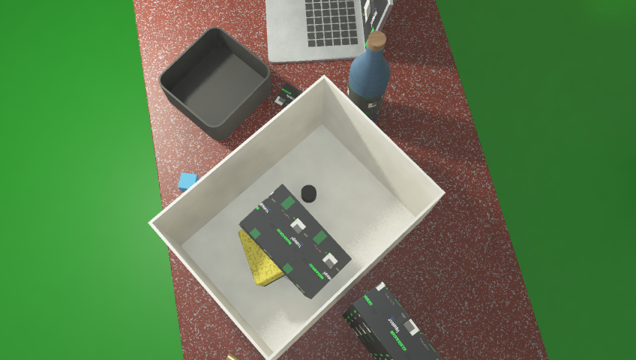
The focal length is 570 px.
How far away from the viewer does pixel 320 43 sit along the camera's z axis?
4.176ft

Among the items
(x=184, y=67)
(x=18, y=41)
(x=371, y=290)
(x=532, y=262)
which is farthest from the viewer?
(x=18, y=41)

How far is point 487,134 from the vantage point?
6.622 ft

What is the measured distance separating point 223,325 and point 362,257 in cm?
30.6

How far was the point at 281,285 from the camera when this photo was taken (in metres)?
1.129

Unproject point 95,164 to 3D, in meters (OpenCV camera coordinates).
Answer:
(-0.771, -0.053, 1.972)

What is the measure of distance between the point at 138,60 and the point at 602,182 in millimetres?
1710

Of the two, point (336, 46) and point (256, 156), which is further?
point (336, 46)

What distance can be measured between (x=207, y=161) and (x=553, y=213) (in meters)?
1.280

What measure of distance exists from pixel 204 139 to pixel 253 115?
118 mm

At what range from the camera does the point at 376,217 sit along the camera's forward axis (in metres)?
1.170

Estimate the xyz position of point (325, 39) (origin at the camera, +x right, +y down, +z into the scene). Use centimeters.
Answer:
(1.6, -31.6, 127.7)

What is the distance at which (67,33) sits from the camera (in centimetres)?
211.7

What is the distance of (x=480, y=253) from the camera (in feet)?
3.788

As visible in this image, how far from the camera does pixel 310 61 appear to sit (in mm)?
1272

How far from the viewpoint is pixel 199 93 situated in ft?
4.089

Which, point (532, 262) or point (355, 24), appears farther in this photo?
point (532, 262)
